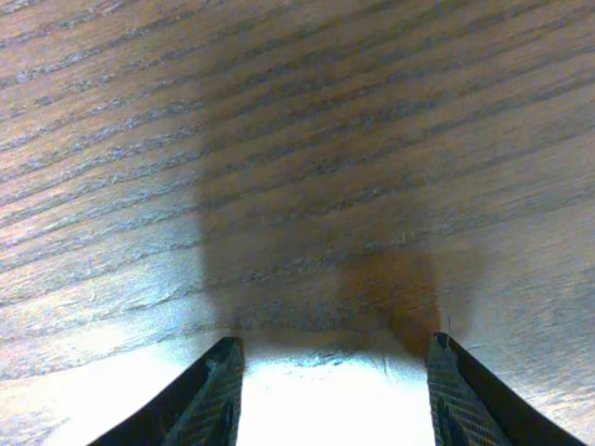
estimated depth of the surface at column 585, row 145	0.078 meters
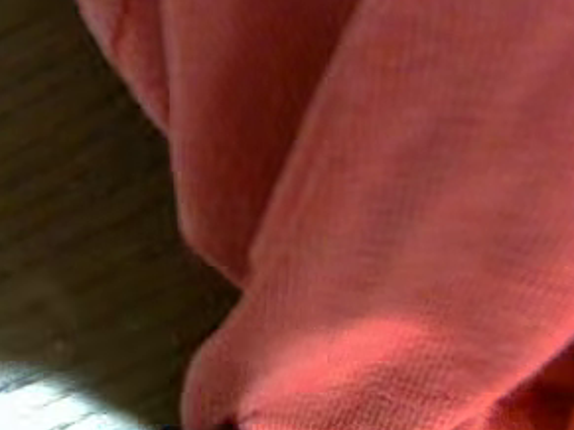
estimated depth of the surface at column 202, row 371	0.086 meters
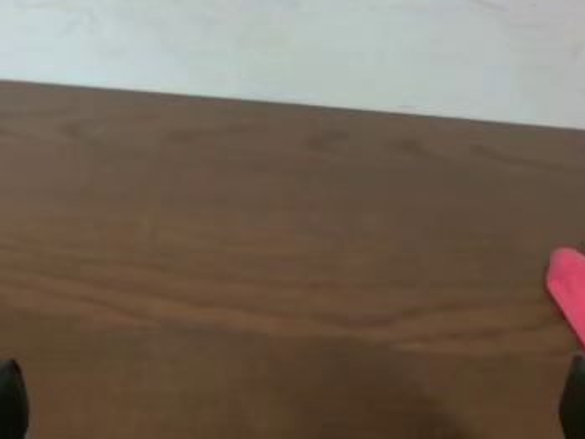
estimated depth of the surface at column 61, row 17	0.564 meters
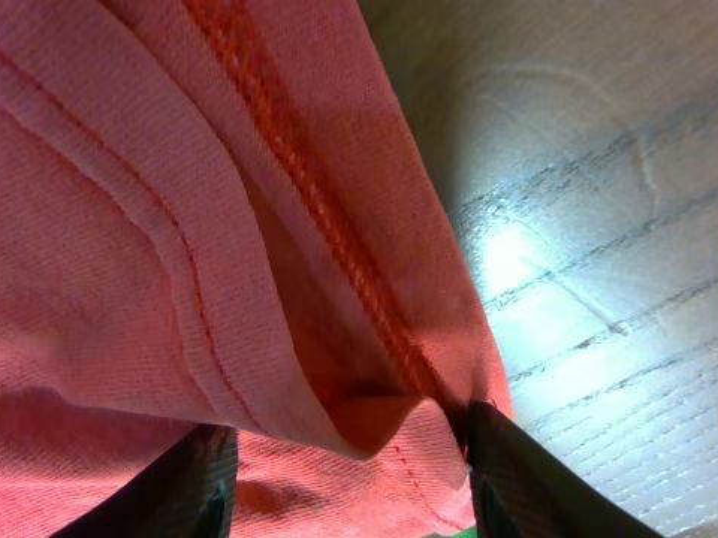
estimated depth of the surface at column 543, row 141	0.066 meters
